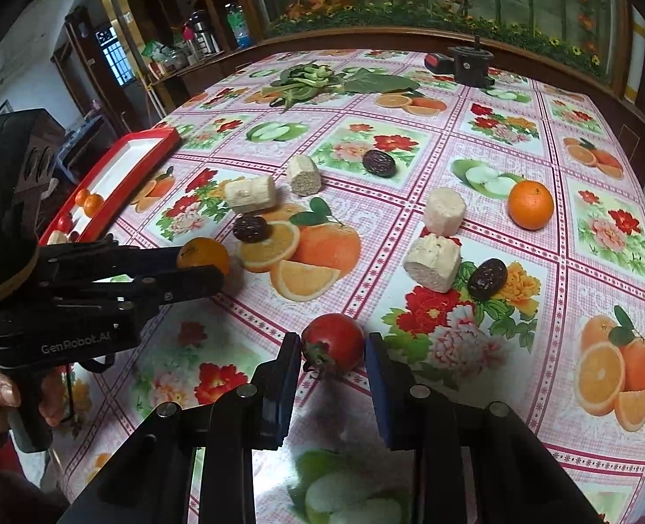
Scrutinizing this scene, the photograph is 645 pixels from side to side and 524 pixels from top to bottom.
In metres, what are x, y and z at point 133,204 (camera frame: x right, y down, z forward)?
(-0.247, -0.077, 0.283)

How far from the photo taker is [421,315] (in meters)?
0.139

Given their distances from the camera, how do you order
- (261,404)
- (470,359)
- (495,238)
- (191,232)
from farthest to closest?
1. (191,232)
2. (495,238)
3. (470,359)
4. (261,404)

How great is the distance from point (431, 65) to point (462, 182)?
12.40 inches

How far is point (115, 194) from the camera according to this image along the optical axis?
0.865ft

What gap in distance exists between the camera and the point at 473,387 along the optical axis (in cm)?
11.0

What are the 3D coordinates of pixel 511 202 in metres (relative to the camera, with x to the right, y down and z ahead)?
(0.131, -0.043, 0.151)

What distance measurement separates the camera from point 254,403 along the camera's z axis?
0.239 ft

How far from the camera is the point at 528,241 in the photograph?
147 mm

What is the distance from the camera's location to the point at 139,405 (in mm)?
136

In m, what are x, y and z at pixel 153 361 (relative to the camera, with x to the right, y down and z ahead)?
(-0.121, 0.069, 0.154)

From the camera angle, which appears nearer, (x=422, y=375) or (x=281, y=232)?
(x=422, y=375)

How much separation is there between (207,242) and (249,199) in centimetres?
5.3

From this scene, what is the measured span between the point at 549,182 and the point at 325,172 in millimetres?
208

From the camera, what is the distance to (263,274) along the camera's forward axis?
0.579ft

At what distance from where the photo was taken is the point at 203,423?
0.066m

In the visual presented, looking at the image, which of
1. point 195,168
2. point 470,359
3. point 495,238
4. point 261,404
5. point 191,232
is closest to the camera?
point 261,404

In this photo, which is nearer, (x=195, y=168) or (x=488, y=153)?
(x=488, y=153)

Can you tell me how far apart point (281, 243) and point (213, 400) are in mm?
114

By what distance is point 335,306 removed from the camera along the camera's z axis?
0.154m

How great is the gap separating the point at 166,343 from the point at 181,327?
1.7 centimetres

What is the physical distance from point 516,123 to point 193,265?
0.360m

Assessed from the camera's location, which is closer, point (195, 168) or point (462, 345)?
point (462, 345)
